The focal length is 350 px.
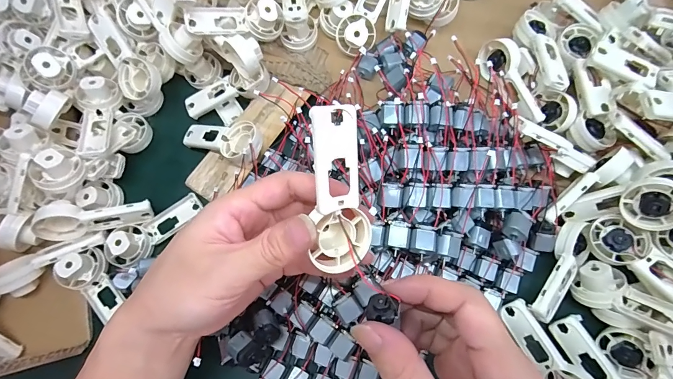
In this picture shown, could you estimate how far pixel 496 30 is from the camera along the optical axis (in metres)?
0.398

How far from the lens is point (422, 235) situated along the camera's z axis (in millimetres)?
268

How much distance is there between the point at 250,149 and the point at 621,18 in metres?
0.367

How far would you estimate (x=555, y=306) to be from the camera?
0.290 meters

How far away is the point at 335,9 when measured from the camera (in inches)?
13.83

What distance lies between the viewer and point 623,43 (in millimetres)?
314

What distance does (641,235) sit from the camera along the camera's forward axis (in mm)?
280

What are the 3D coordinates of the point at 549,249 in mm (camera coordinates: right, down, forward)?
(184, 52, 302)

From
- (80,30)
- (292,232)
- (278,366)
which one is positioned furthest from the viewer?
(80,30)

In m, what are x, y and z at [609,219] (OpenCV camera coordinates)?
(0.231, 0.025, 0.295)

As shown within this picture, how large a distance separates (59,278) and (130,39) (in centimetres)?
24.2

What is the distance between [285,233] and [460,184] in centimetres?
15.9

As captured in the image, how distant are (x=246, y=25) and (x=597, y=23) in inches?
13.45

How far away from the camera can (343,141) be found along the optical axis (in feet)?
0.600

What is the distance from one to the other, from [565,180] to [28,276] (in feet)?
1.604

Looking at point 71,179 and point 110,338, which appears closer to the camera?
point 110,338

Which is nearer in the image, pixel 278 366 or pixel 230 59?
pixel 278 366

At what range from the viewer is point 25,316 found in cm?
32.4

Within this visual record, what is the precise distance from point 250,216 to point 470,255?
0.203 metres

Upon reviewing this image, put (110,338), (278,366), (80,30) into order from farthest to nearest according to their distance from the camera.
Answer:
1. (80,30)
2. (278,366)
3. (110,338)

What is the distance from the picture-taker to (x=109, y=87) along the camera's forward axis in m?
0.351

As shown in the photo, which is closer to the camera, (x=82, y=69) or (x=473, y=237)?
(x=473, y=237)

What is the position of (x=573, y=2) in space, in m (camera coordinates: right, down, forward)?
(0.232, -0.183, 0.341)
